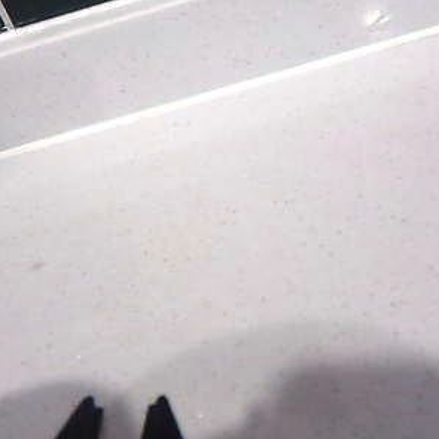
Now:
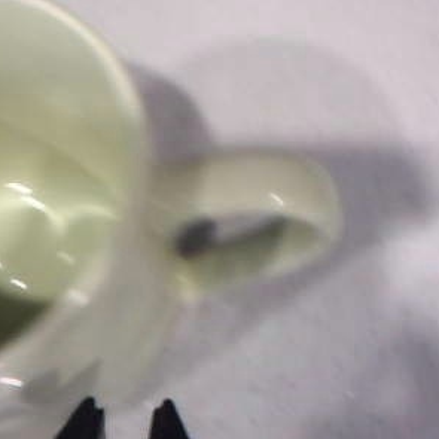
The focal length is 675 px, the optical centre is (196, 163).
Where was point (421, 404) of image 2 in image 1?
out of view
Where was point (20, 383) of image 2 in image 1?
out of view
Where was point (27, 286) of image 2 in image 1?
out of view
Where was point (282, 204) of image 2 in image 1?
out of view
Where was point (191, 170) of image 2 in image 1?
out of view
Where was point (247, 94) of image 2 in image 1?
out of view
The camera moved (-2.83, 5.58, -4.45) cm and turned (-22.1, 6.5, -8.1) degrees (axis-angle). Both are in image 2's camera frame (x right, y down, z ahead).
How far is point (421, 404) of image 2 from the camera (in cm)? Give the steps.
Same point in image 1: out of view, so can't triangulate
Estimated depth ≈ 18.8 cm
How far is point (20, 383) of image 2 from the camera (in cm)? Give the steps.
Same point in image 1: out of view, so can't triangulate
Estimated depth ≈ 12.0 cm
